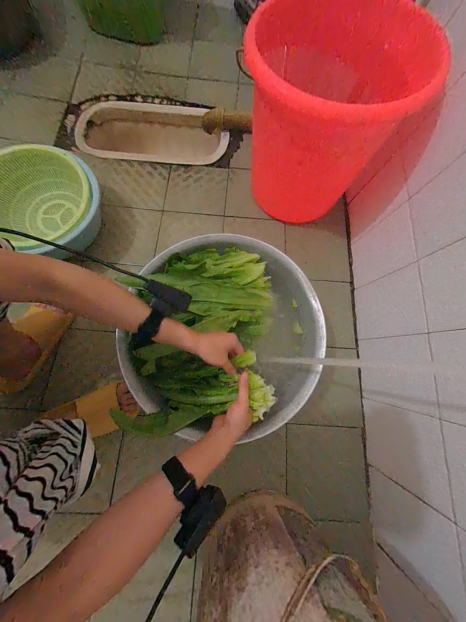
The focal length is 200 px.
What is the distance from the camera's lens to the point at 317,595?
0.803ft

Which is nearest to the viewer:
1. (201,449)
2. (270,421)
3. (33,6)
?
(201,449)

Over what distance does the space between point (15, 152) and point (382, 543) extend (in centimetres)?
125.0

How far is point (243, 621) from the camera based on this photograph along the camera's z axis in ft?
0.76

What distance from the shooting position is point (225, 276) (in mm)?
474

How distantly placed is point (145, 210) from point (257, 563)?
845 mm

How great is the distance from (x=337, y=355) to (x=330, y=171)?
0.57 m

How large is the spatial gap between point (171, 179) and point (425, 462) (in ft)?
3.25

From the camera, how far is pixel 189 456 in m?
0.29

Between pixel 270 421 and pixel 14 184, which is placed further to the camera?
pixel 14 184

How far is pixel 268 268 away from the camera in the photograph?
1.607ft

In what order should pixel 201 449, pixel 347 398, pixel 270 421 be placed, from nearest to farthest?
pixel 201 449, pixel 270 421, pixel 347 398

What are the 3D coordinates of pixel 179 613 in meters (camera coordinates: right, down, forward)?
(-0.103, 0.581, 0.380)

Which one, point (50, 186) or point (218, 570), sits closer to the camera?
point (218, 570)

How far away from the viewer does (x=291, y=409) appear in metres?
0.39

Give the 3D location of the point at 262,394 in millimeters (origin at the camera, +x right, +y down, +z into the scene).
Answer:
(55, 154, 367)

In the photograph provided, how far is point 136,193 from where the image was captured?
66.3cm

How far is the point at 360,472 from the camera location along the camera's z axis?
468 mm

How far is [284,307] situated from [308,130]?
1.531 ft

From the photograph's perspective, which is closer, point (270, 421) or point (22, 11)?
point (270, 421)

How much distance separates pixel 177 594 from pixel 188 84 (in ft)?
5.11

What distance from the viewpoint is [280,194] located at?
2.412 feet

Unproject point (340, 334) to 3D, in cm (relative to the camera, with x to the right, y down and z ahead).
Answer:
(30.6, 6.7, 56.4)
